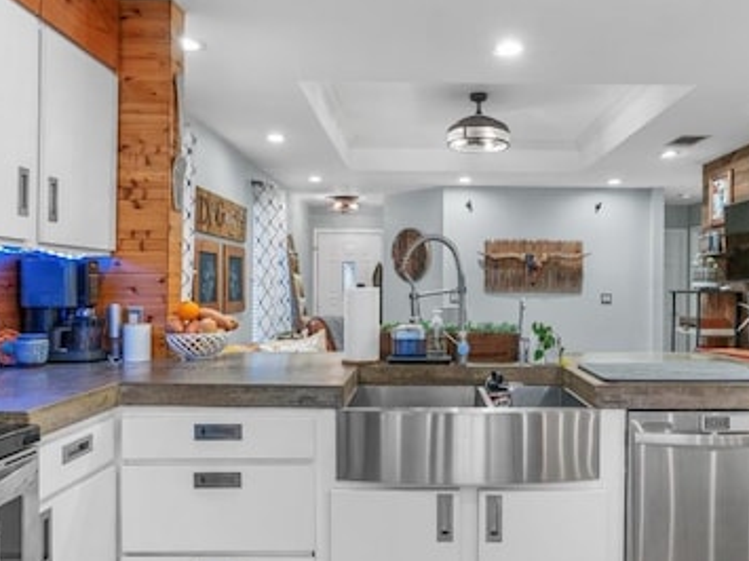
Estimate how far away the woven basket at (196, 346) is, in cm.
277.3
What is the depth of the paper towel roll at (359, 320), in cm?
258.8
